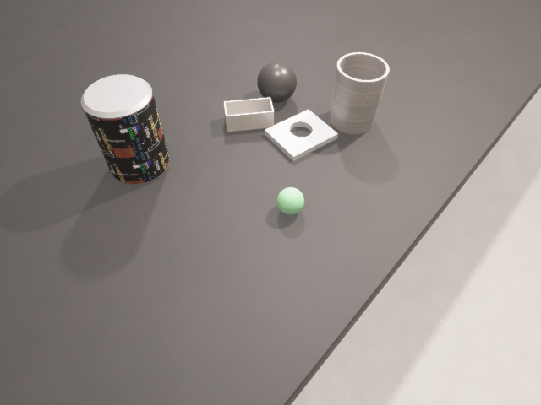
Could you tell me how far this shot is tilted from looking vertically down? 39 degrees
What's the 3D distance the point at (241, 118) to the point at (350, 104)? 14.4 cm
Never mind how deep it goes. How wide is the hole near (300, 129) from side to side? 3.2 cm
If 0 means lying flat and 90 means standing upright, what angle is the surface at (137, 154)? 90 degrees
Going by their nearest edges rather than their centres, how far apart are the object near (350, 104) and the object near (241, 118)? 8.0 cm
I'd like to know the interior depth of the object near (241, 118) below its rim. 2.5 cm
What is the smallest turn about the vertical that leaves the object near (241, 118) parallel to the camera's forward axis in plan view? 80 degrees
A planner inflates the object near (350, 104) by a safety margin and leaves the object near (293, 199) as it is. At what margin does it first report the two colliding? 14.0 cm
